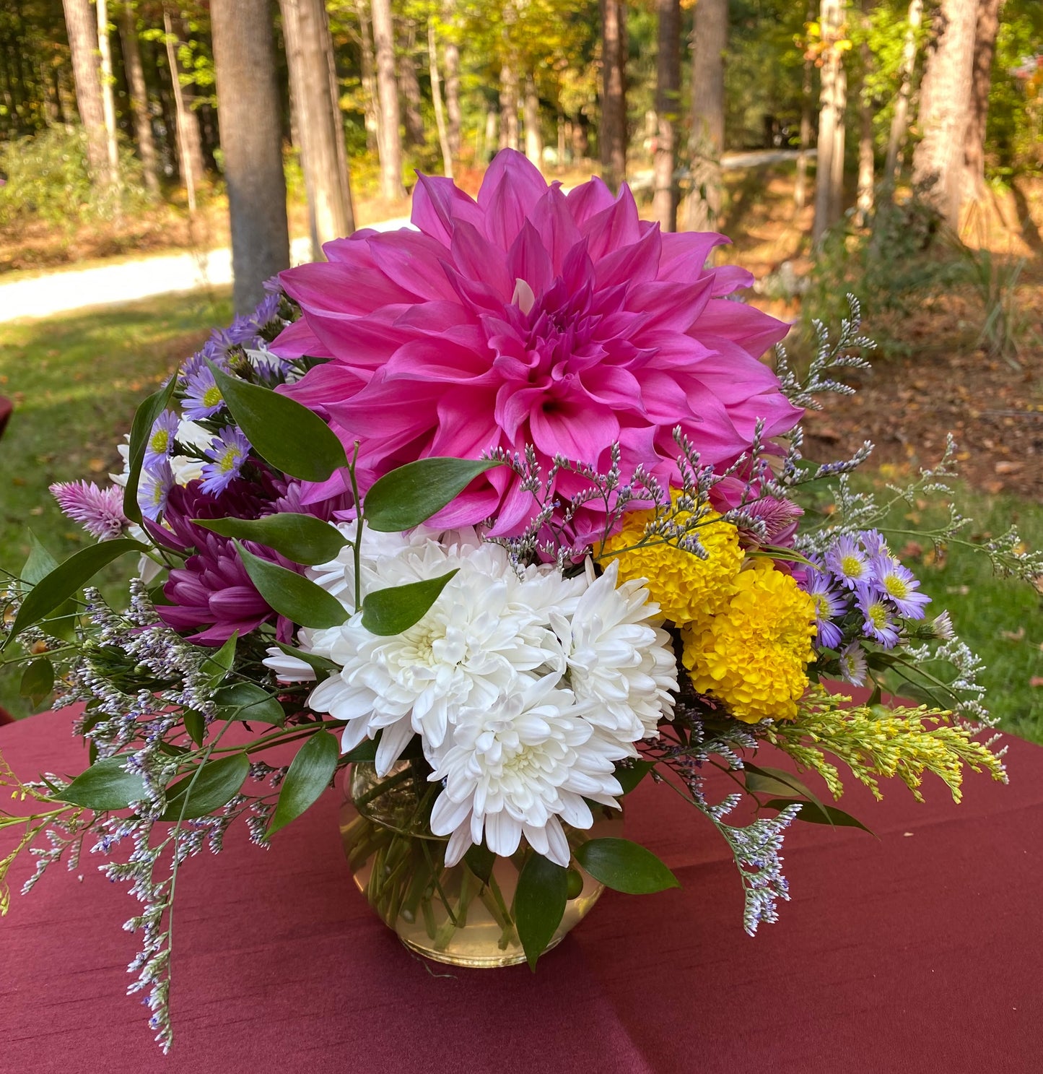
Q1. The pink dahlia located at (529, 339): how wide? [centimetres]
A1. Just about 19.7 centimeters.

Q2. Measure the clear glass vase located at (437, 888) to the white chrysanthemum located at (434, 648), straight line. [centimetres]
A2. That's roughly 15.1 centimeters.

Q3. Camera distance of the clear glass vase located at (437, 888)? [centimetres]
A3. The clear glass vase located at (437, 888) sits about 57.2 centimeters away.

